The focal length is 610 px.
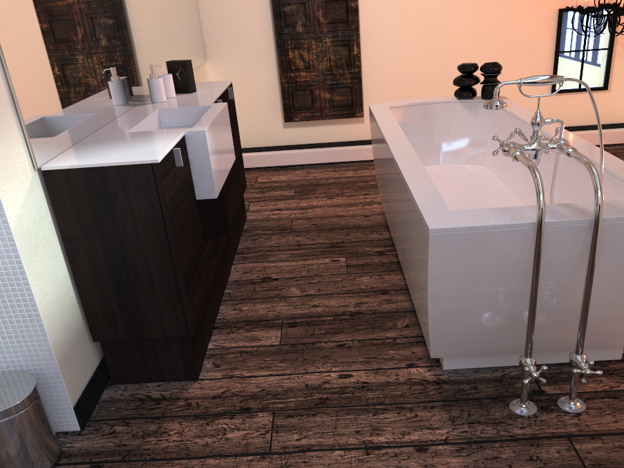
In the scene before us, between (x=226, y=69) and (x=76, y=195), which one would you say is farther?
(x=226, y=69)

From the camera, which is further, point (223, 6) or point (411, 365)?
point (223, 6)

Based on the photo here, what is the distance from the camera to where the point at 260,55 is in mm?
4871

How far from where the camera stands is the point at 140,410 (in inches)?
84.0

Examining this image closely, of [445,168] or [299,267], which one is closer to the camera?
[299,267]

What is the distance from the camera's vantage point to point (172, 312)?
6.97 feet

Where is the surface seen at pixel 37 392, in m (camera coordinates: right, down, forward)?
(-0.82, 0.47, 1.83)

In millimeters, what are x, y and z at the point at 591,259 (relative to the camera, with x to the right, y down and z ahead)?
(793, 73, 1725)

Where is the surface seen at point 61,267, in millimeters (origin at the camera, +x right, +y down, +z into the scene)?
(-817, 109, 2012)

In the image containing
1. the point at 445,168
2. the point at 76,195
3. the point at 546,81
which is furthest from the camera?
the point at 445,168

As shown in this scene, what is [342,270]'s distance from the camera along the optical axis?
3067 mm

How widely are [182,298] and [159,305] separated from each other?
0.08 meters

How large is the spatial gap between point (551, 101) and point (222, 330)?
12.0 ft

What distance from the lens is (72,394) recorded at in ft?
6.62

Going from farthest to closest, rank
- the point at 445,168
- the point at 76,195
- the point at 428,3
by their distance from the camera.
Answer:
the point at 428,3
the point at 445,168
the point at 76,195

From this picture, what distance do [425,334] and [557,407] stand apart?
49cm

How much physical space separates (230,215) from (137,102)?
70 cm

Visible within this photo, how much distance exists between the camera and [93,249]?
2.02 metres

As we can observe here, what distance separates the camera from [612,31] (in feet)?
14.7

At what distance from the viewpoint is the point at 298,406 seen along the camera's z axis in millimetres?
2087

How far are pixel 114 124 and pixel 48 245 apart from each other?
2.40 ft

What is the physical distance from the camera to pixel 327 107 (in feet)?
16.3

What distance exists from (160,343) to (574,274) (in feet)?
4.63
